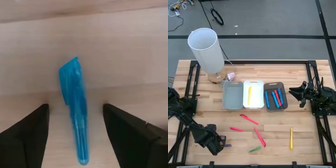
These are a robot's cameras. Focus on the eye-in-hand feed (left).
I need to line up with the blue marker at pixel (76,112). How far sideways in m? Just the number. Count left as positive. 0.002
depth of the blue marker at pixel (76,112)
Measure in m. Just the number. 0.101
